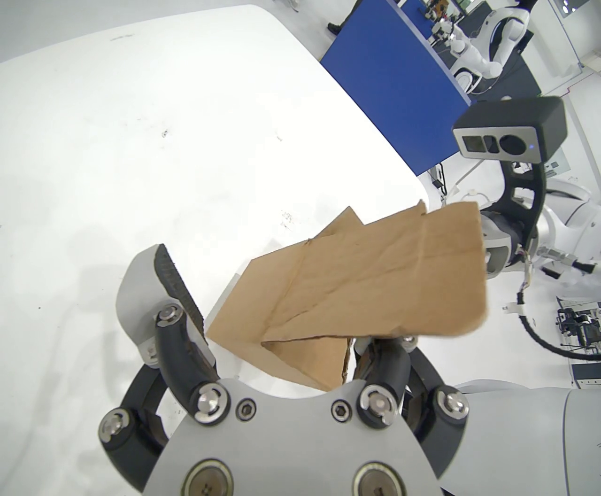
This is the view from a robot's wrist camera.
<question>Depth estimate for pixel (382, 207), please. Use meters.</question>
<answer>0.437</answer>
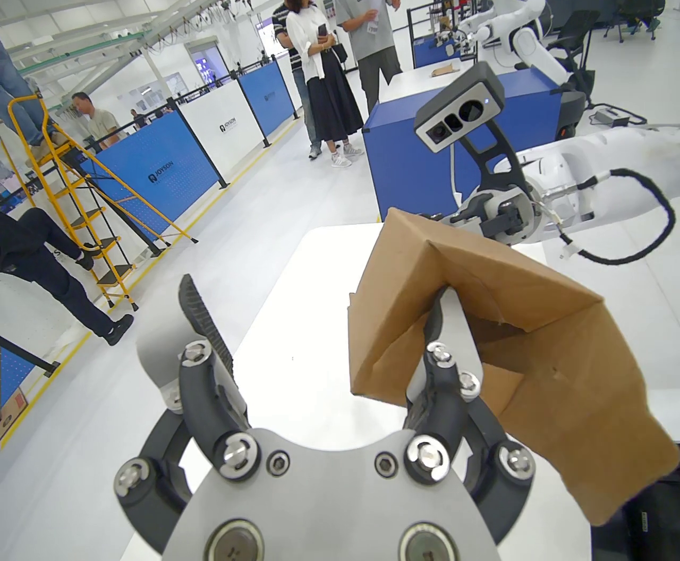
<question>Depth estimate for pixel (396, 341), please. Use meters.</question>
<answer>0.130</answer>
